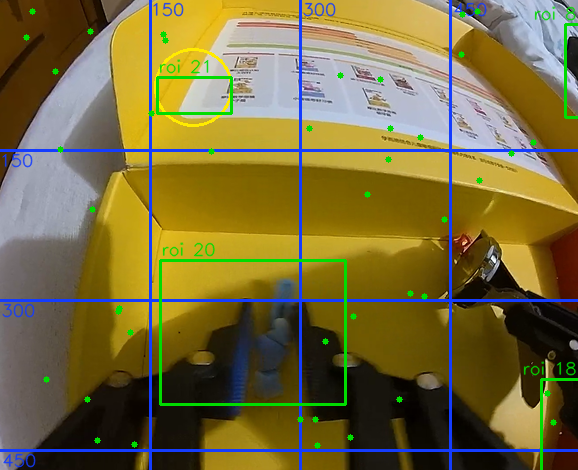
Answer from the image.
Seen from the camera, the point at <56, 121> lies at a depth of 156 millimetres.
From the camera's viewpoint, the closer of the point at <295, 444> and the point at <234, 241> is the point at <295, 444>.
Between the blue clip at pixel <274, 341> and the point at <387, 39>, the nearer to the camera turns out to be the blue clip at pixel <274, 341>.
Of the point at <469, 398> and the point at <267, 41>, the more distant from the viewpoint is the point at <267, 41>.
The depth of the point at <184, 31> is 125 millimetres.
